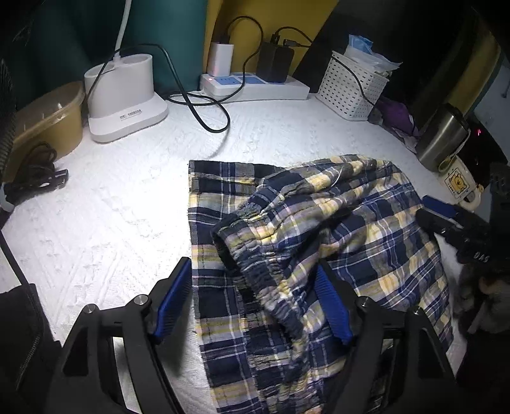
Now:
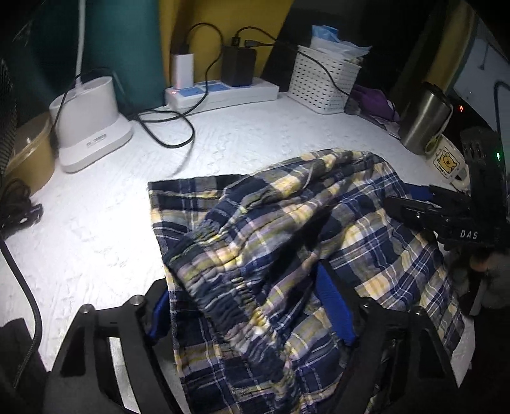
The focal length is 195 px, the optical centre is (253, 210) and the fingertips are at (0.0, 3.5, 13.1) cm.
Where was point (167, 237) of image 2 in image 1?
[199, 221]
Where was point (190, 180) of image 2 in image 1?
[230, 164]
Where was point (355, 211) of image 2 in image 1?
[375, 212]
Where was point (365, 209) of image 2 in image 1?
[384, 212]
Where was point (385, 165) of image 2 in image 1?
[402, 175]
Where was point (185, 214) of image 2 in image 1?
[222, 197]
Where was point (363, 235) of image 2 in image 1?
[383, 235]
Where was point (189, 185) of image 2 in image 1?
[229, 169]
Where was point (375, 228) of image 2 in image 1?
[393, 230]
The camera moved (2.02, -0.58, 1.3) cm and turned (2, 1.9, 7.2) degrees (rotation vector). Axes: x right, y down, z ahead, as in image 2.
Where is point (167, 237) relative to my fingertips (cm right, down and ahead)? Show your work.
Match in image 1: (199, 221)
Lens distortion: too large to triangulate
Depth by eye ≈ 11.5 cm
Right of the camera ≈ -5.5 cm
Down from the camera ≈ 1.7 cm
From the fingertips = (right, down, depth) - fingertips = (-5.5, 1.7, 11.5) - (0.0, 3.5, 13.1) = (-5.5, -1.8, -1.6) cm
If I closed now, would that point be between the fingertips? no
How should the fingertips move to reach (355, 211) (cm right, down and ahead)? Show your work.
Match in image 1: (375, 212)
Lens distortion: too large to triangulate
Depth by eye ≈ 12.7 cm
Right of the camera ≈ 7.3 cm
Down from the camera ≈ 0.1 cm
From the fingertips = (right, down, depth) - fingertips = (7.3, 0.1, 12.7) - (0.0, 3.5, 13.1) = (7.3, -3.4, -0.4) cm
If I closed now, would that point be between the fingertips? no
